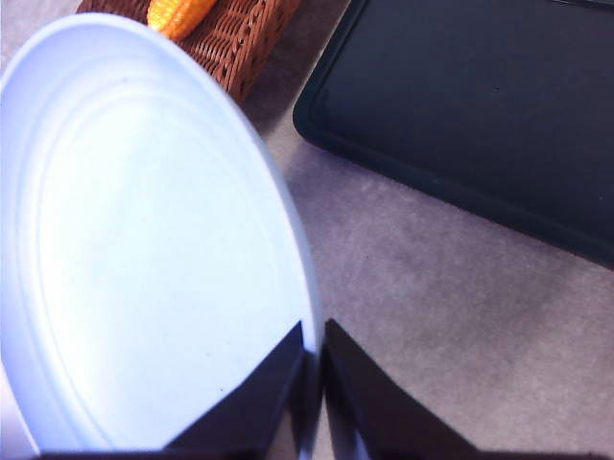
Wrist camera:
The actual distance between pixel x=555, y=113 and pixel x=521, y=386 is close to 17 cm.
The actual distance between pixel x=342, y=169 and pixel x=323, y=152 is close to 2 cm.
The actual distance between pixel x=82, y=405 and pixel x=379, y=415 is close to 18 cm.
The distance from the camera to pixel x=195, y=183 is 15 cm.
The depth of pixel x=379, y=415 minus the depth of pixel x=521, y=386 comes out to -17 cm.
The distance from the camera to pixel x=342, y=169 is 32 cm.
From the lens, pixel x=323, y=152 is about 33 cm away.
